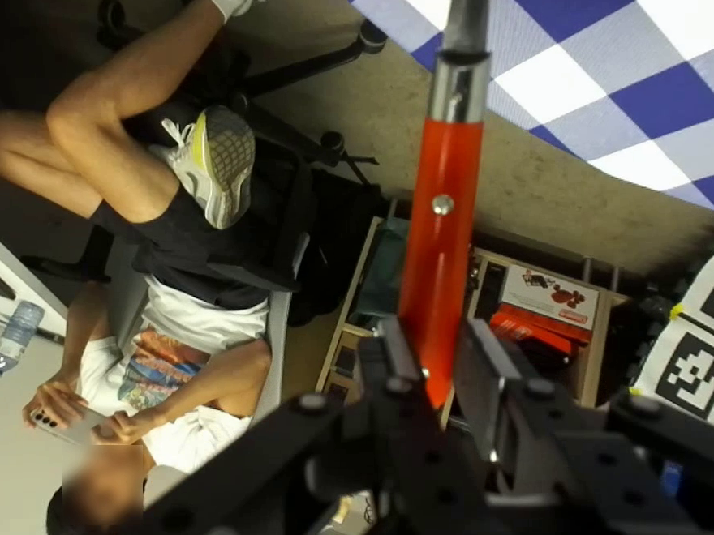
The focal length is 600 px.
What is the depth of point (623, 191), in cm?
154.8
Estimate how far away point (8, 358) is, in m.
1.63
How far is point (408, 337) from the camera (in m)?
0.16
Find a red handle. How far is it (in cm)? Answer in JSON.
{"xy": [449, 159], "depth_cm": 14.6}
